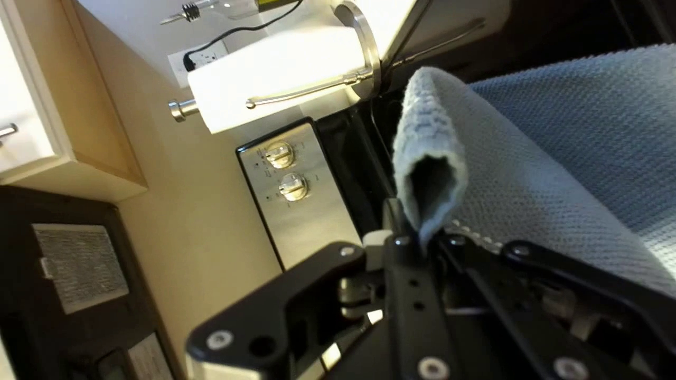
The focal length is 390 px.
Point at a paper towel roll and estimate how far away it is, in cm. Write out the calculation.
Pixel: (306, 54)
Opposite edges: (195, 100), (359, 44)
Span in pixels = √((359 − 195)² + (100 − 44)²) = 173 px
Actual span ≈ 27.9 cm
Distance from the camera = focal length × actual span ÷ span in pixels = 390 × 27.9 ÷ 173 = 62.9 cm
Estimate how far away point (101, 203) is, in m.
0.722
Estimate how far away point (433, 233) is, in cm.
13.4
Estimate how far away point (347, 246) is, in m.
0.122
